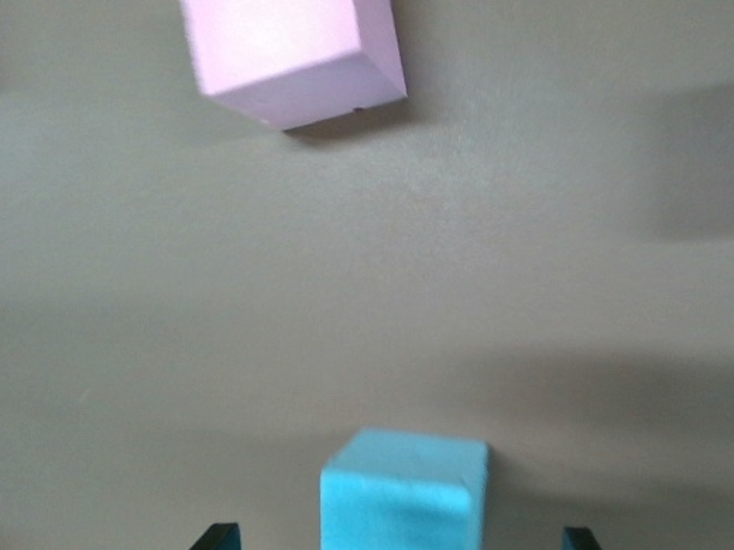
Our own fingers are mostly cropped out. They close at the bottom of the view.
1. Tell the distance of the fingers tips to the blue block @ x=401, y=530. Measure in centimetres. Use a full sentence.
The straight-line distance between the gripper tips and the blue block @ x=401, y=530 is 5.3 centimetres.
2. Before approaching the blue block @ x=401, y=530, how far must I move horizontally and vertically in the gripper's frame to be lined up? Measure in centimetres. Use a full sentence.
The alignment correction needed for the blue block @ x=401, y=530 in the gripper's own frame is 0.5 centimetres left and 2.1 centimetres down.
